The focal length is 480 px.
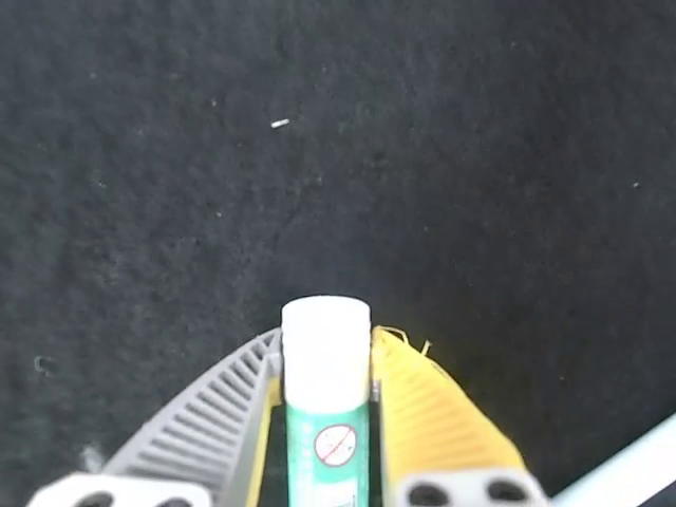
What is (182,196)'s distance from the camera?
0.445ft

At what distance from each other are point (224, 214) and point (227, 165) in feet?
0.046

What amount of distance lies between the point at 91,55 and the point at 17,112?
0.025 meters

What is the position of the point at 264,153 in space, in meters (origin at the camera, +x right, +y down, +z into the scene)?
(-0.017, -0.027, 0.136)

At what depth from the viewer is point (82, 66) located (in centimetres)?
12.6

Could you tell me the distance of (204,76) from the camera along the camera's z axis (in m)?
0.130

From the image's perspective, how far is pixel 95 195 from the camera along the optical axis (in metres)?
0.133

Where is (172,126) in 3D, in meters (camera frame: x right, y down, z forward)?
(-0.042, -0.033, 0.131)

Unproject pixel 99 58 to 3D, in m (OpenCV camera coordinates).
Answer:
(-0.059, -0.049, 0.126)

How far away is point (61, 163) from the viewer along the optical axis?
13.1cm

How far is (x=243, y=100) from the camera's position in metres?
0.132

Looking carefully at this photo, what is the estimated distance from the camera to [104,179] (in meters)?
0.132

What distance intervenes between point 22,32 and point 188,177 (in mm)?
54

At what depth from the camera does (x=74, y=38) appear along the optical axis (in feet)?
0.409

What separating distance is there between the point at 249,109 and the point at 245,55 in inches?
0.55

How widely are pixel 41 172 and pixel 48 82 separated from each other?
0.024 m

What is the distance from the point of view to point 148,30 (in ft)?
0.414
